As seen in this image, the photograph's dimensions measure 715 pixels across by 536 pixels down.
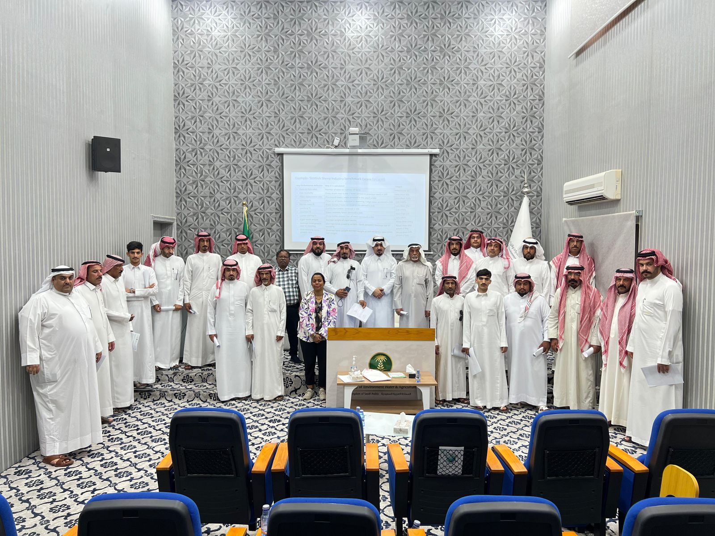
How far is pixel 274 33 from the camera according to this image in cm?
797

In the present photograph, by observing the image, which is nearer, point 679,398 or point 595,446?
point 595,446

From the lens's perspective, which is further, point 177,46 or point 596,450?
point 177,46

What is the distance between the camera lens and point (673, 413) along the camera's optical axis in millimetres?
2541

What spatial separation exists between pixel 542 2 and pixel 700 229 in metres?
5.19

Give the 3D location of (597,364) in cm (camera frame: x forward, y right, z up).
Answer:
(588, 270, -109)

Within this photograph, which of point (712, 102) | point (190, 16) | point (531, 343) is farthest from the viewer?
point (190, 16)

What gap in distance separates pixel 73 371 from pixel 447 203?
5.63 m

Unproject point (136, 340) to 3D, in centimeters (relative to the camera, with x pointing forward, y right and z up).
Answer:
(543, -230, -75)

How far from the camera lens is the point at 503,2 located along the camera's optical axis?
7953mm

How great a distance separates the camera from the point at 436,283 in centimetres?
679

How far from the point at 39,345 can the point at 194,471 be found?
2289 millimetres

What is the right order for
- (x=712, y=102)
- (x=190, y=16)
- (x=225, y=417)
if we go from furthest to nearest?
(x=190, y=16) → (x=712, y=102) → (x=225, y=417)

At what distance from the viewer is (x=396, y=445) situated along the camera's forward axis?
3074mm

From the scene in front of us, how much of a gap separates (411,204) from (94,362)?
5.03 metres

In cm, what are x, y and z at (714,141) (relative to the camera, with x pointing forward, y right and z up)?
(421, 288, 102)

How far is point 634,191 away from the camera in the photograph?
5480 mm

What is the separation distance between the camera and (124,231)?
6.31 metres

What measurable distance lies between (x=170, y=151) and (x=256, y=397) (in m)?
4.18

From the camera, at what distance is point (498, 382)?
5.55 m

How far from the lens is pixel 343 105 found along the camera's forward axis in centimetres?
804

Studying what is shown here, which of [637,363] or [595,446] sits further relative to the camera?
[637,363]

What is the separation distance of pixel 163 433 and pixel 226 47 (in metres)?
5.82
